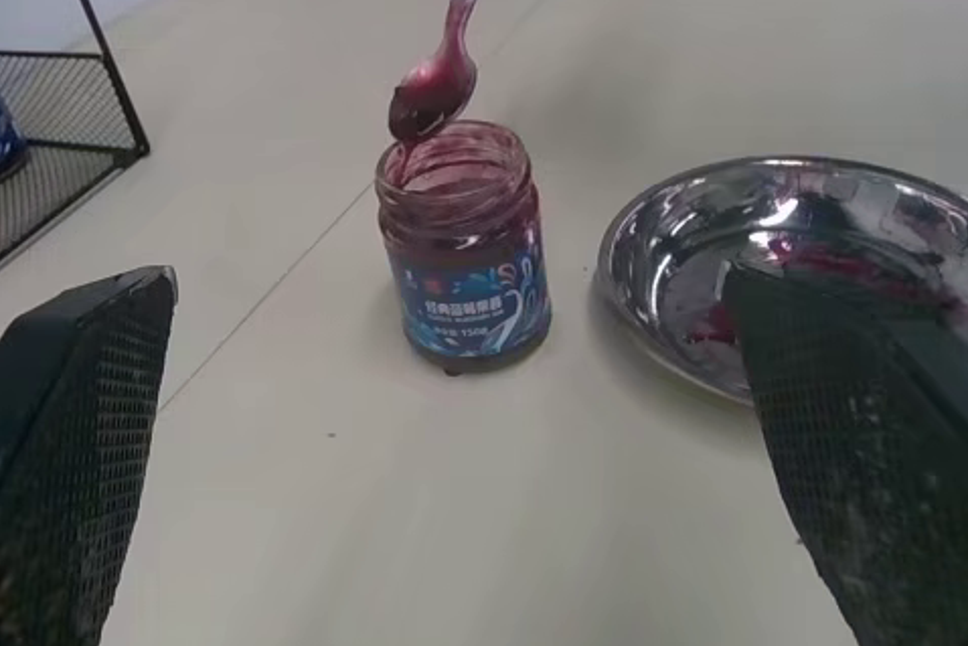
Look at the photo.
Please work out how wide the jam jar at (458, 195) is. Report lengths in centimetres. Leave out the unit. -> 5.1
How far does the jam jar at (458, 195) extend at its longest? Report lengths in centimetres. Leave out the unit. -> 8.5
